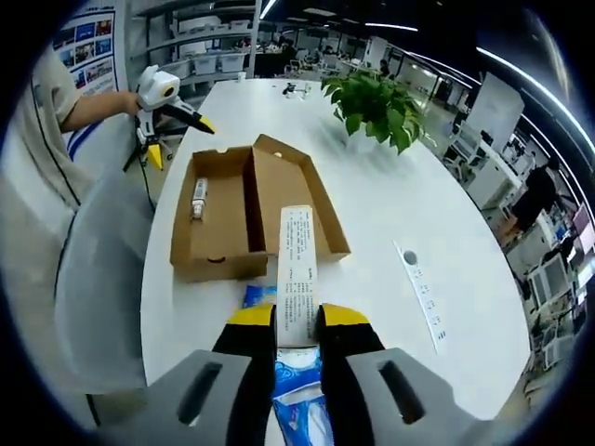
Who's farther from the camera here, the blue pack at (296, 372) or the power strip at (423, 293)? The power strip is further away.
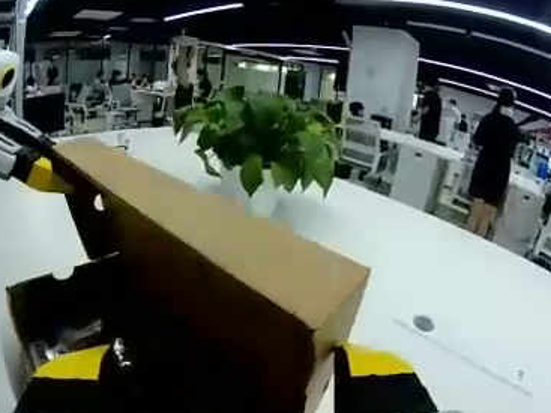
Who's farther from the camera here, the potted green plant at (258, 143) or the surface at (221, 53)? The surface at (221, 53) is further away.
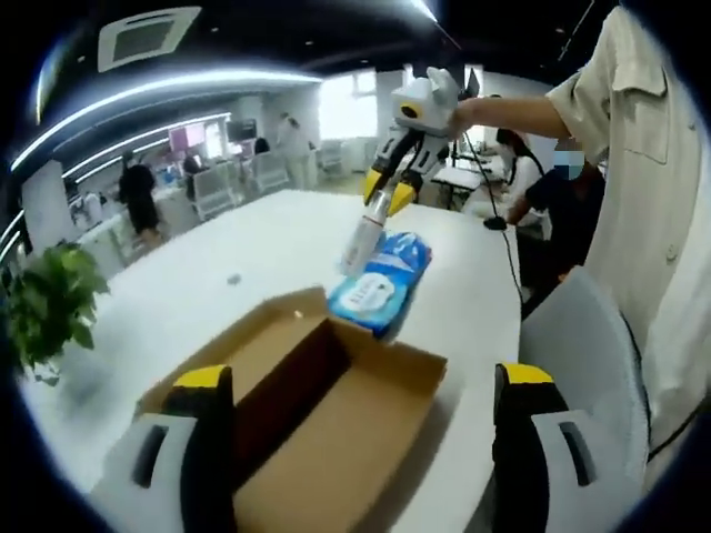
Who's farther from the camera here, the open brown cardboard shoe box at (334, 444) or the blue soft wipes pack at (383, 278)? The blue soft wipes pack is further away.
